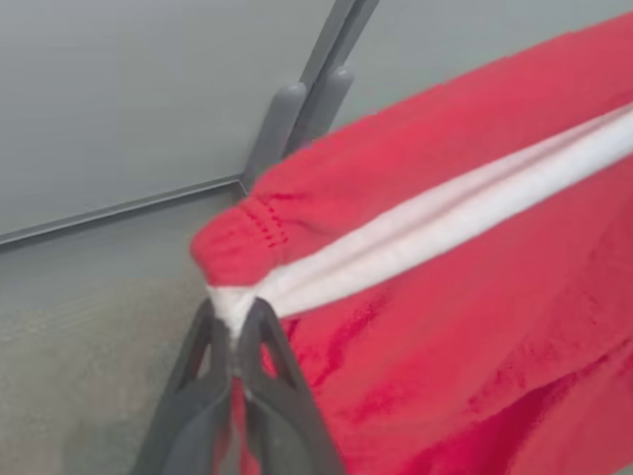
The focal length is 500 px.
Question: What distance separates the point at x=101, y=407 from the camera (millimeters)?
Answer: Its depth is about 235 millimeters.

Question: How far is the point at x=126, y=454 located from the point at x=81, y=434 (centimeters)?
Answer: Best guess: 2.4 centimeters.

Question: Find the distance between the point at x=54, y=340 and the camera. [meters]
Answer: Around 0.260 meters.

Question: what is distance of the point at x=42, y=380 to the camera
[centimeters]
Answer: About 23.5 centimeters.

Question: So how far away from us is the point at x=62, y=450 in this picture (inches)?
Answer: Depth: 8.6 inches.

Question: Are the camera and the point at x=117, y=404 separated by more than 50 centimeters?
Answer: Nope

